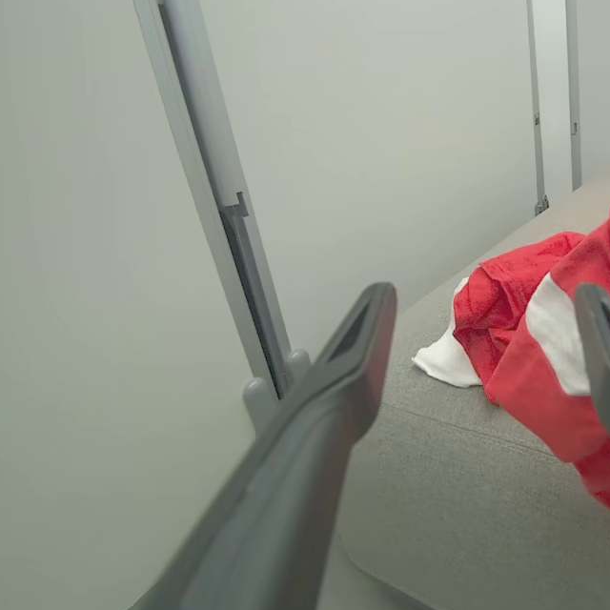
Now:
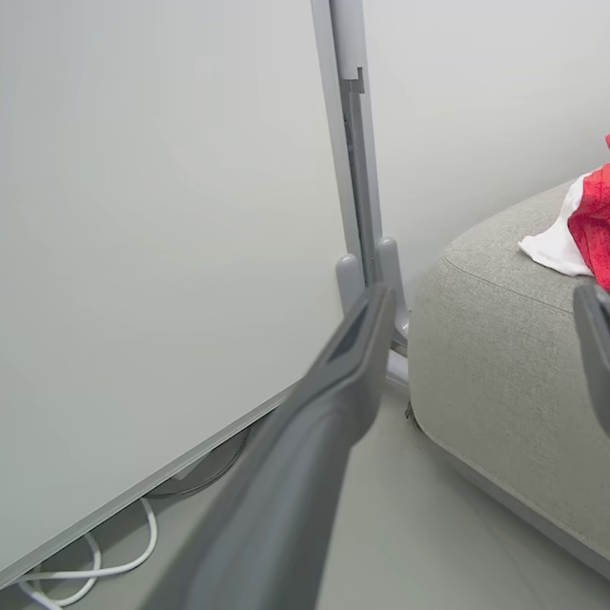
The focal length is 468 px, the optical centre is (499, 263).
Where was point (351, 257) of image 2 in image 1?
[258, 381]
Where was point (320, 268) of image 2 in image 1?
[224, 400]
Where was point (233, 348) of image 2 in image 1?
[134, 510]
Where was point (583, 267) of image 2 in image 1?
[474, 377]
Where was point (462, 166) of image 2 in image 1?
[367, 261]
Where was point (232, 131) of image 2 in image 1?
[102, 286]
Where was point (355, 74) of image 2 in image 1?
[235, 200]
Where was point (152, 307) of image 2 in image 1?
[33, 490]
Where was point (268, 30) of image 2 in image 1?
[131, 178]
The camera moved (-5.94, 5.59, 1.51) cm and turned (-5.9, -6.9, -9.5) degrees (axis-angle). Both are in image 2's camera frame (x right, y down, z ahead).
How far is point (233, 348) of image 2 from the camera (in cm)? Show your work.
In image 1: (134, 510)
Lens distortion: too large to triangulate
Estimated depth: about 59.1 cm
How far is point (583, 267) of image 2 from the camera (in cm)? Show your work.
In image 1: (474, 377)
Lens distortion: small
With the camera's turn undone = (474, 377) rotated by (5.9, 6.9, 9.5) degrees = (516, 326)
Shift in x = 516 - 583 = -67 px
Pixels from centre = 516 - 499 = 17 px
Depth = (focal length * move right - pixels from centre * move ahead) / shift = (468 * (-5.94) - 17 * 1.51) / (-67) = (-2779.92 - 25.67) / (-67) = -2805.59 / (-67) = 41.9 cm
